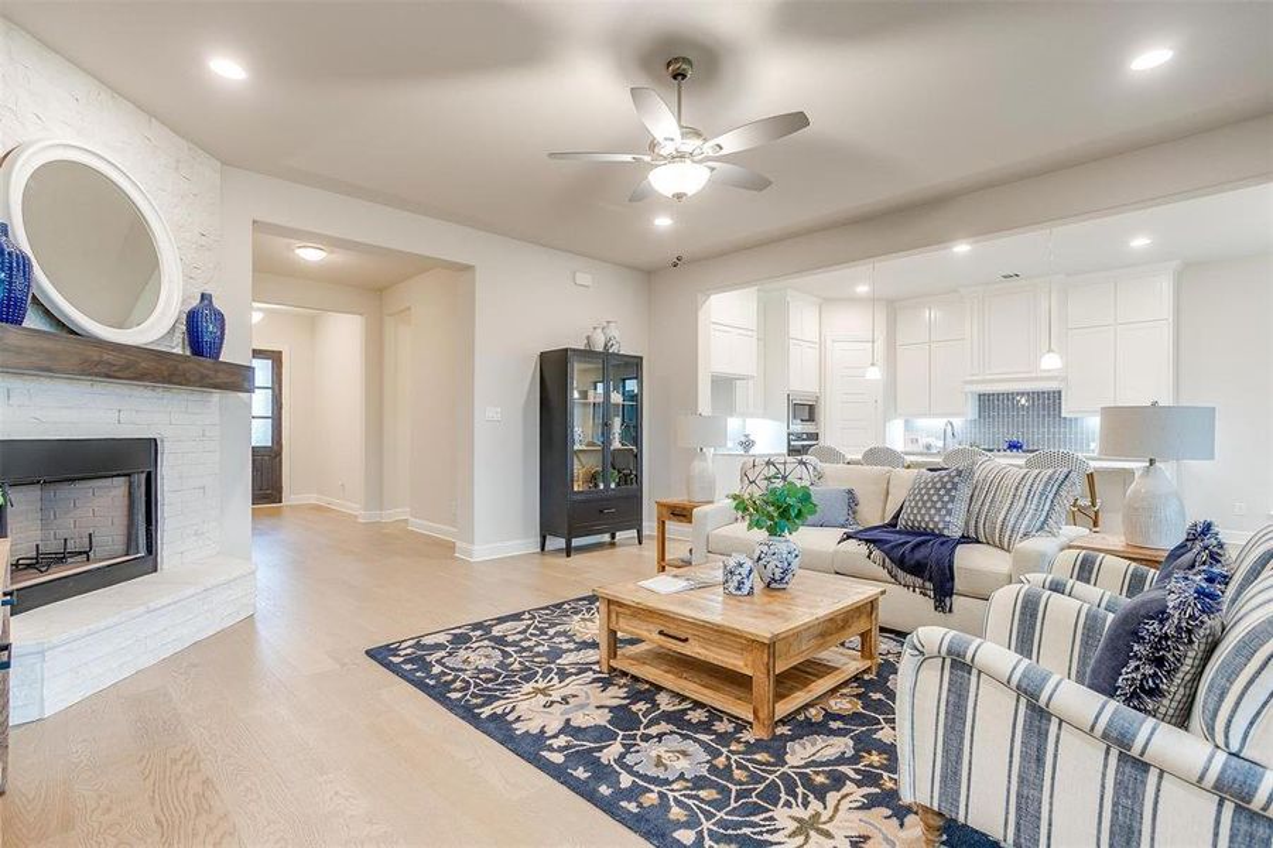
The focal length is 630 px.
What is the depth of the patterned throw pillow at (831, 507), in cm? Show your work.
Endpoints: (803, 524), (858, 524)
Real size ≈ 35.7 cm
Apparent size = 858 − 803 = 55 px
Depth = focal length × real size ÷ apparent size = 630 × 35.7 ÷ 55 = 408.9 cm
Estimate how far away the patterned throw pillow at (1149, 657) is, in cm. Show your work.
Endpoints: (1211, 567), (1153, 717)
Real size ≈ 32.2 cm
Apparent size = √((1211 − 1153)² + (717 − 567)²) = 161 px
Depth = focal length × real size ÷ apparent size = 630 × 32.2 ÷ 161 = 126.0 cm
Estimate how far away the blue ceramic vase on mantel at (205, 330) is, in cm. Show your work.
Endpoints: (206, 291), (206, 359)
Real size ≈ 37.4 cm
Apparent size = 359 − 291 = 68 px
Depth = focal length × real size ÷ apparent size = 630 × 37.4 ÷ 68 = 346.5 cm
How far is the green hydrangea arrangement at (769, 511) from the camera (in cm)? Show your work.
Endpoints: (733, 508), (817, 508)
Real size ≈ 36.2 cm
Apparent size = 817 − 733 = 84 px
Depth = focal length × real size ÷ apparent size = 630 × 36.2 ÷ 84 = 271.5 cm
